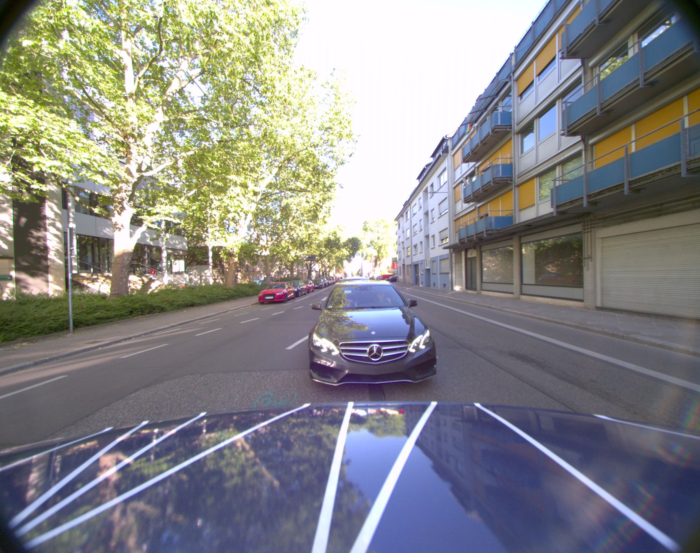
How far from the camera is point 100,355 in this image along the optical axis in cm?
625

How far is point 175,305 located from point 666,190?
1803cm

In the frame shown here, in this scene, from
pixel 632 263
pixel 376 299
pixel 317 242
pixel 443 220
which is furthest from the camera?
pixel 317 242

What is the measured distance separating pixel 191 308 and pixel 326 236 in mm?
24736

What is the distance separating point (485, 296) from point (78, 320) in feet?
63.4

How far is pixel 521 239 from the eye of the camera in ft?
41.9

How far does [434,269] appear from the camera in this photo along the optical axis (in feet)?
88.2

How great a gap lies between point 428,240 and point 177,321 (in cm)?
2658

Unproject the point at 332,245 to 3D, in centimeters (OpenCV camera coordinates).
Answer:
(-325, -572, 4130)

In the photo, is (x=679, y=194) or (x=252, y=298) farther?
(x=252, y=298)

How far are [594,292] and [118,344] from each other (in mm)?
15609

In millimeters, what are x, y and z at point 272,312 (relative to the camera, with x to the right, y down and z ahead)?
(-4033, 1712, 12549)

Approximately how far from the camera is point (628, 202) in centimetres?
719

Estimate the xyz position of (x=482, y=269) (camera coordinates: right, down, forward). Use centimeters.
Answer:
(893, -65, 1672)

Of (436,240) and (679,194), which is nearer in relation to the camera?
(679,194)

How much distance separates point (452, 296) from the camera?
1765 centimetres

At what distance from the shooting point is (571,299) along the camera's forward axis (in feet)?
32.5

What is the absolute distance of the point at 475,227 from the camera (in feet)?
47.3

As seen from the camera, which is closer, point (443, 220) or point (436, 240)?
point (443, 220)

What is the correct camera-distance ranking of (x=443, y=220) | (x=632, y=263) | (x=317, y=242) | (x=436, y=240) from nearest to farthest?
(x=632, y=263)
(x=443, y=220)
(x=436, y=240)
(x=317, y=242)

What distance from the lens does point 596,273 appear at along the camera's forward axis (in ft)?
28.9

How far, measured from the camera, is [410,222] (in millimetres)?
37546

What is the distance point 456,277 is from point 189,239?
35.3m
